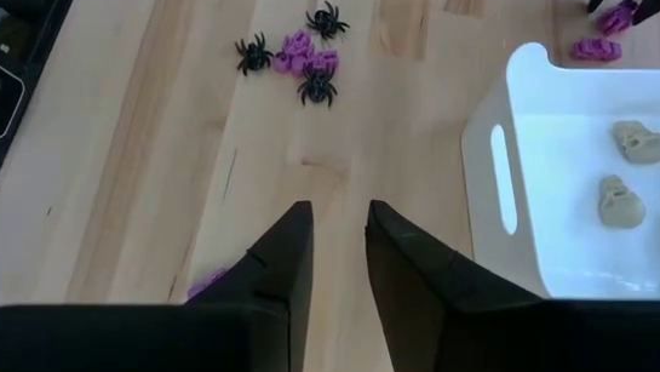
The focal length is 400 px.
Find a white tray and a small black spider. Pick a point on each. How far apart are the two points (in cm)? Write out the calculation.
White tray: at (539, 148), depth ≈ 26.7 cm
Small black spider: at (325, 22), depth ≈ 29.7 cm
Gap in the image plane ≈ 17.4 cm
Depth gap = 29.7 - 26.7 = 3.0 cm
Total distance = sqrt(gap in the image plane^2 + depth gap^2) = sqrt(17.4^2 + 3.0^2) = 17.7 cm
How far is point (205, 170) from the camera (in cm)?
26.1
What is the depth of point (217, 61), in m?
0.287
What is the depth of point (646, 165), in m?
0.264
